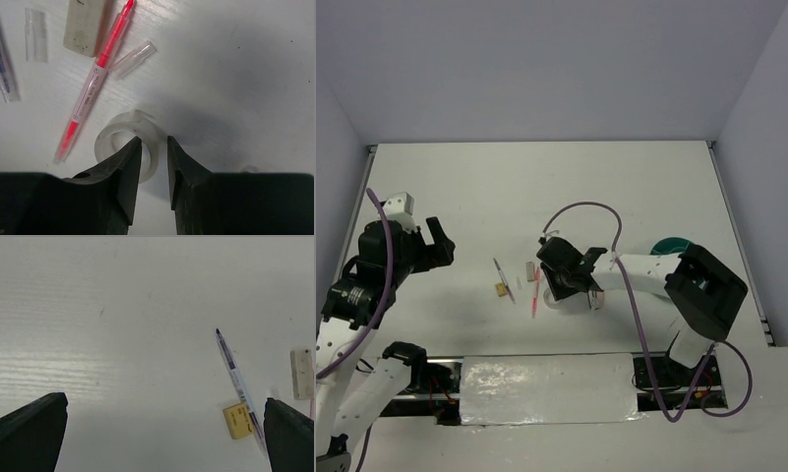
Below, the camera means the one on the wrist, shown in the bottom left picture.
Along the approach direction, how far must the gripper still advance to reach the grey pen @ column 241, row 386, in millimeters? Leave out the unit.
140
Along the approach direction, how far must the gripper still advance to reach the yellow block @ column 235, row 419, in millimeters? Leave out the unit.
108
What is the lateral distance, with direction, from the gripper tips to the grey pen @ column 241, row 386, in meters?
right by 0.07
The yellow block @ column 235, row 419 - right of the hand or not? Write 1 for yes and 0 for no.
1
